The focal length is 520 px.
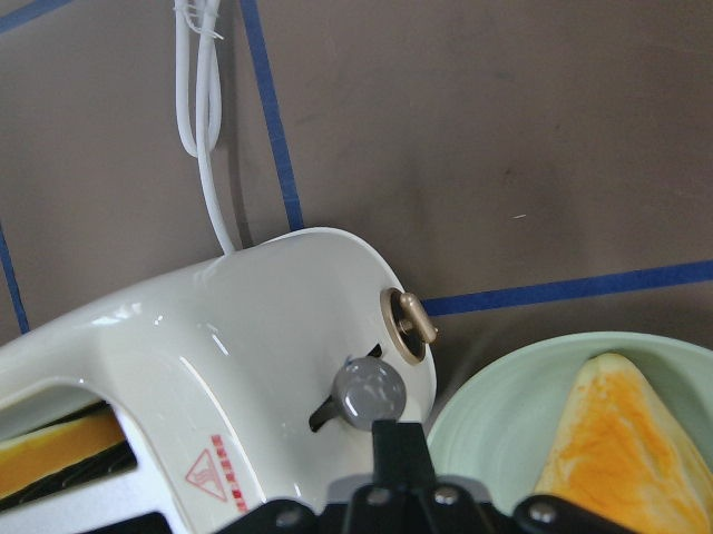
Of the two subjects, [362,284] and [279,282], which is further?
[362,284]

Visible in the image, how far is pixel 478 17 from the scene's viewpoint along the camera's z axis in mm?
260

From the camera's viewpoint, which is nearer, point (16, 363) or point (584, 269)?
point (16, 363)

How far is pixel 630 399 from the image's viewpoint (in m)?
0.236

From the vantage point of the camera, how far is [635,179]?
0.250 meters

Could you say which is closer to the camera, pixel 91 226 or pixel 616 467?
pixel 616 467

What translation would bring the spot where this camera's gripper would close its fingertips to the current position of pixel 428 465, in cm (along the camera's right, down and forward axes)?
(0.6, -0.8, -3.0)

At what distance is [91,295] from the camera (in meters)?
0.371

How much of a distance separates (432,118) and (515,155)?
0.155 ft

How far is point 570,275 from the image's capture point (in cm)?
26.7

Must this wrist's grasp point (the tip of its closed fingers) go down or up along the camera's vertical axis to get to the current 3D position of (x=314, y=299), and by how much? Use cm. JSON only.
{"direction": "up", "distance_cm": 4.5}

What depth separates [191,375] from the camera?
5.98 inches

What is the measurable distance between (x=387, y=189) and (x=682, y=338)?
168 millimetres

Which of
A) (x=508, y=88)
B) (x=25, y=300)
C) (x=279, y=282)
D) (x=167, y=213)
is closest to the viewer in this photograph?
(x=279, y=282)

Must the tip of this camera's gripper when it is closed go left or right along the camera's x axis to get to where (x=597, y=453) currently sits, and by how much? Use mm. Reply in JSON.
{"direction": "right", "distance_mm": 97}

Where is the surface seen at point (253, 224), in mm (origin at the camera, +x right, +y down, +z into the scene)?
(-65, -26, 319)

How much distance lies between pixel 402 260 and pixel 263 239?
8.8cm

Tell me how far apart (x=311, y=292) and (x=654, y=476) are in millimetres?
175

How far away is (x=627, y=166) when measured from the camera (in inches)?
9.86

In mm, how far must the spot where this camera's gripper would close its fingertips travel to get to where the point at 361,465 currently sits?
20

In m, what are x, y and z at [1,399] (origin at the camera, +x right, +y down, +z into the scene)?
(-0.123, 0.046, 0.177)

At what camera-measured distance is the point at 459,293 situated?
0.942 ft

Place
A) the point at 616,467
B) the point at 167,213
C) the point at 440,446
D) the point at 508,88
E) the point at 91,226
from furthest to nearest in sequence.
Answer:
1. the point at 91,226
2. the point at 167,213
3. the point at 440,446
4. the point at 508,88
5. the point at 616,467

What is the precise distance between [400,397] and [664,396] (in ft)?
0.557

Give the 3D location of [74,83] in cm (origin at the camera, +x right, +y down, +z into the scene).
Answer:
(-18.9, -12.2, 34.3)

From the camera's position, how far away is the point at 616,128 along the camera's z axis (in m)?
0.249

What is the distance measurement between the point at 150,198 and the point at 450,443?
0.242 meters
